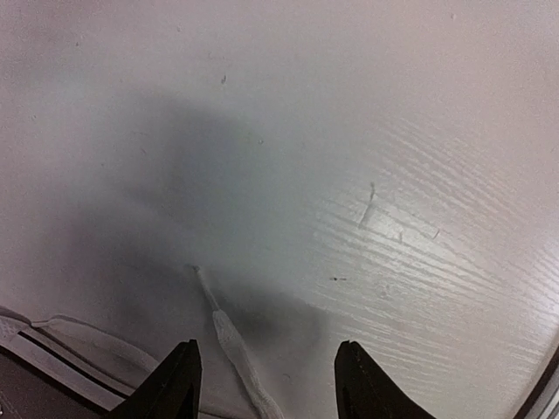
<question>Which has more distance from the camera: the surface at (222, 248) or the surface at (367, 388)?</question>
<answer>surface at (222, 248)</answer>
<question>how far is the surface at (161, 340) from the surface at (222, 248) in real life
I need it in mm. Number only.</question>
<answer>52</answer>
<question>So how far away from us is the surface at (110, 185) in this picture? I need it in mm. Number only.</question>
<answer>116</answer>
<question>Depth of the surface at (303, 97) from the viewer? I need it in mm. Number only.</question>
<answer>110</answer>
